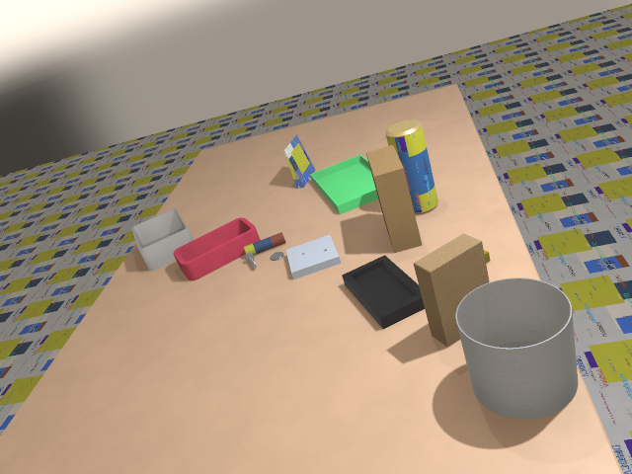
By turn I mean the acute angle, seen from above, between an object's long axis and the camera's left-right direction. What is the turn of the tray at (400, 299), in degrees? 69
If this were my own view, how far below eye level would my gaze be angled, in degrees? 28
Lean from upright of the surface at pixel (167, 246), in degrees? 0
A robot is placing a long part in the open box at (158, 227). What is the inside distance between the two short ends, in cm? 11.2
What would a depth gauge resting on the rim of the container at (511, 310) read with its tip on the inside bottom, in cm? 7.6
